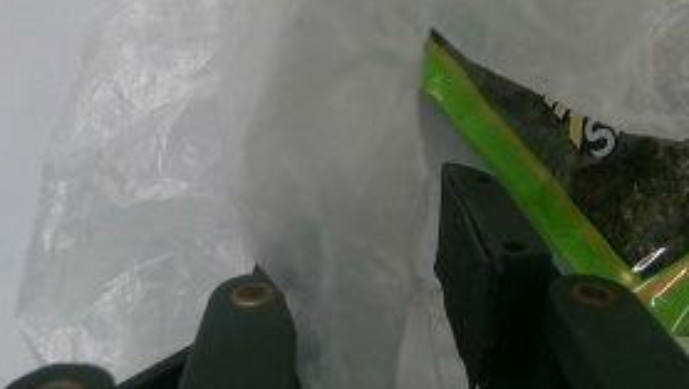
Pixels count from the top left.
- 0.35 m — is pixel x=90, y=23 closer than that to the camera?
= Yes.
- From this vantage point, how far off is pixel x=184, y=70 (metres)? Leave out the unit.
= 0.124
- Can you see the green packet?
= Yes.
